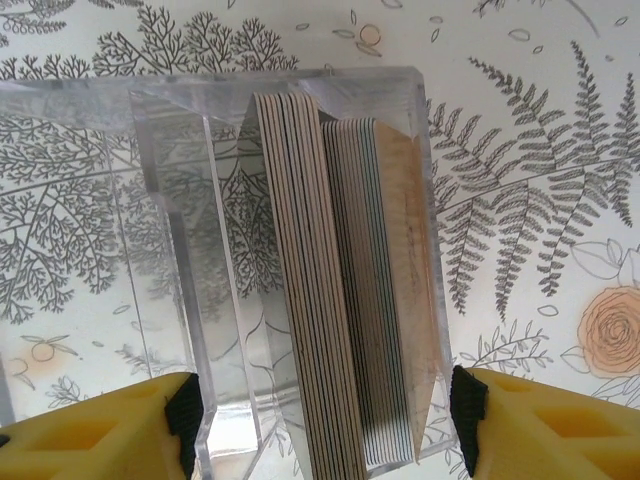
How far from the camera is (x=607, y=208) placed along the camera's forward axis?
0.525 ft

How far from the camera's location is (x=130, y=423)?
66 millimetres

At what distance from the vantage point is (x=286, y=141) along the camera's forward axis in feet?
0.304

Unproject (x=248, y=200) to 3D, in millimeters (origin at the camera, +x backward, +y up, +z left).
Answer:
(-139, 14, 26)

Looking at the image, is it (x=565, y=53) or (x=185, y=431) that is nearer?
(x=185, y=431)

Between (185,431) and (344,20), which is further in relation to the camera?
(344,20)

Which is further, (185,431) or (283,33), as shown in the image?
(283,33)

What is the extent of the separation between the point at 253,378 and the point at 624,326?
158 mm

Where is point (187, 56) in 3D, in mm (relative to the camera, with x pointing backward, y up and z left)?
(-132, 62, 46)

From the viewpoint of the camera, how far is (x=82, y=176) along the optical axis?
0.131 metres

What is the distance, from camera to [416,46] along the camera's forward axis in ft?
0.469

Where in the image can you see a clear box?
[170,251]

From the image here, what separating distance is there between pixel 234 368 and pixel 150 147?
84 millimetres

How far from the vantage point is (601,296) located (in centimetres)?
16.3

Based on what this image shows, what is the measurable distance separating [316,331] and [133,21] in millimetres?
119

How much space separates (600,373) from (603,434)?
12.8 centimetres

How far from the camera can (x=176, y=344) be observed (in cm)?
14.0

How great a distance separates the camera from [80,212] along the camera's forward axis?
0.431ft
